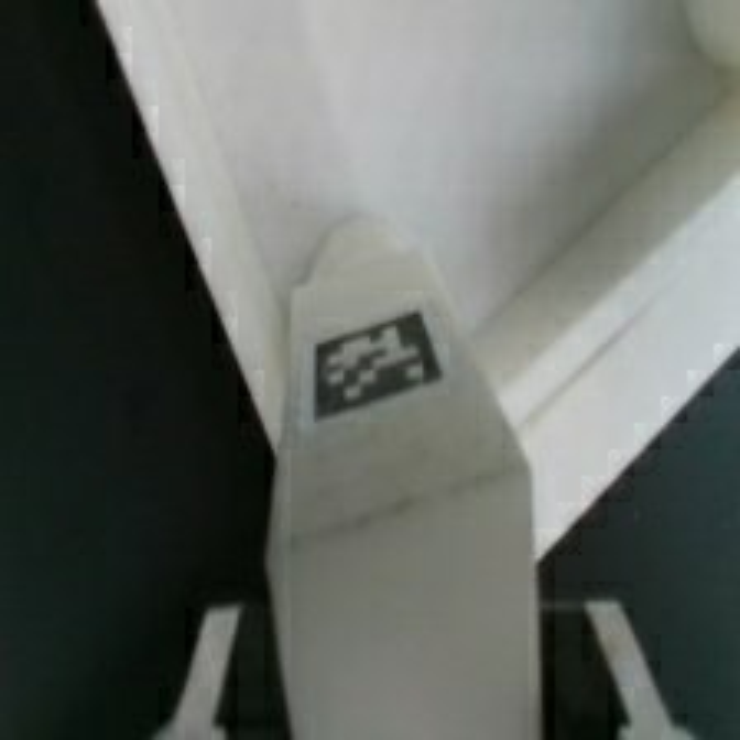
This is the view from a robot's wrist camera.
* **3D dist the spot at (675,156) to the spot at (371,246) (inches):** 3
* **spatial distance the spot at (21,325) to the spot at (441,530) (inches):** 5
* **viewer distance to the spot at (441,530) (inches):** 2
